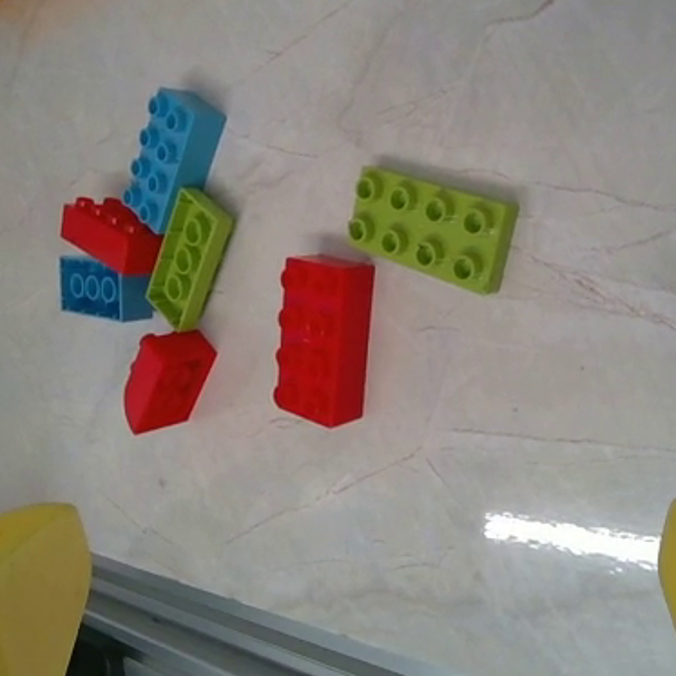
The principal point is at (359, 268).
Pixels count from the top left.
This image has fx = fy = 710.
Report the vector from the camera to the loose legos as three numbers in m, with axes x forward, y left, z up.
(0.347, 0.088, 0.005)
